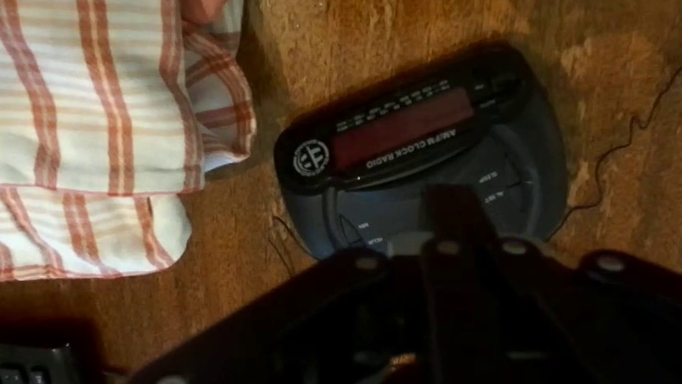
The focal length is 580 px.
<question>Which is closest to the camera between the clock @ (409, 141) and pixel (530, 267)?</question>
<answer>Pixel (530, 267)</answer>
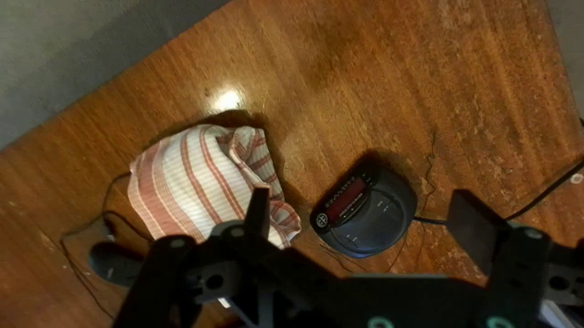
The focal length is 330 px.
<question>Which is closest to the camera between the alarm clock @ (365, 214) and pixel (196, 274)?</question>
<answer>Pixel (196, 274)</answer>
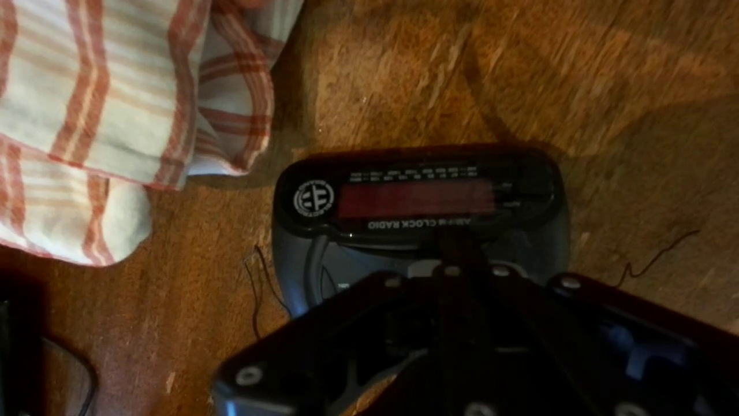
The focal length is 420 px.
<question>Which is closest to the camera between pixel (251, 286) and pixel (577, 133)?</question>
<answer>Pixel (577, 133)</answer>
